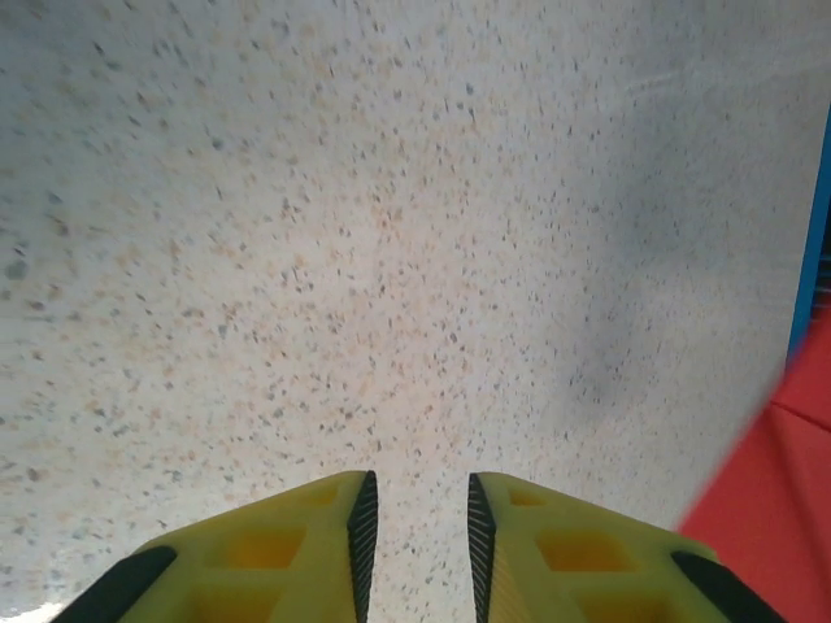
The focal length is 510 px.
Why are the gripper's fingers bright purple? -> They aren't purple; the gripper's fingers are yellow with black parts.
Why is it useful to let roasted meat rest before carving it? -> Resting helps the meat hold on to more of its juices when it is cut.
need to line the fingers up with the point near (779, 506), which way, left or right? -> right
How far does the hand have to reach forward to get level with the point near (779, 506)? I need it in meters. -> 0.073
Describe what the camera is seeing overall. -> The camera looks at a pale, speckled surface that fills most of the view. Two gripper fingers reach in from the bottom edge. Something red is in the lower right corner, with a strip of blue above it along the right edge.
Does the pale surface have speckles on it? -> Yes, it is covered in small darker speckles.
